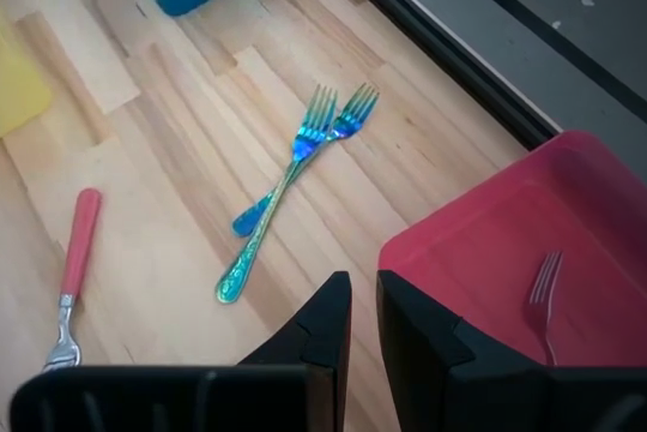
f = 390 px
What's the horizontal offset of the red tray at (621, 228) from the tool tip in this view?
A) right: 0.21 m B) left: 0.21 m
A
